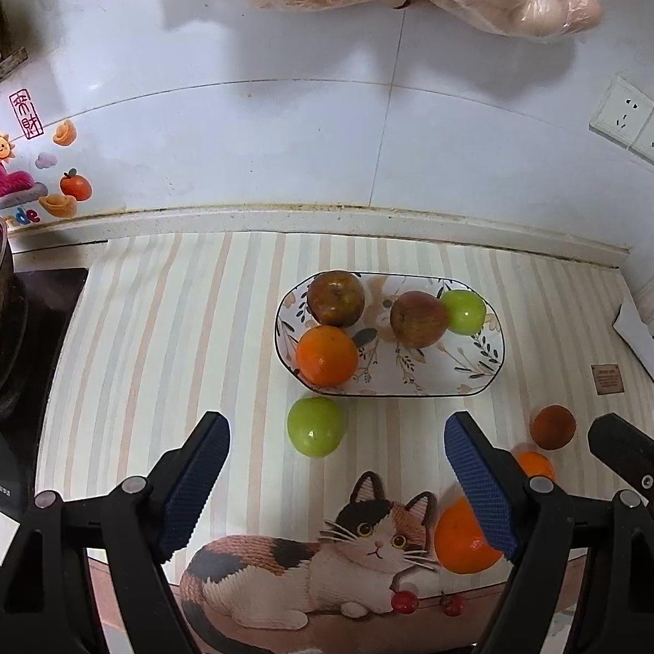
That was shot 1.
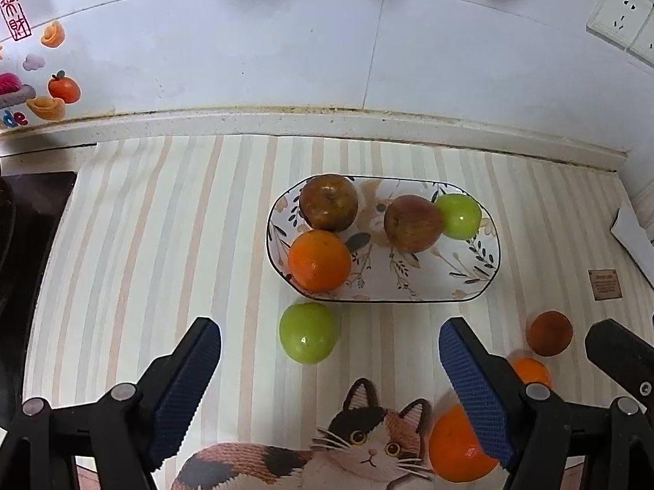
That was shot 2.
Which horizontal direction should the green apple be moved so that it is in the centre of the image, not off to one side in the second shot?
left
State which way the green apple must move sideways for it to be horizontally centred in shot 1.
left
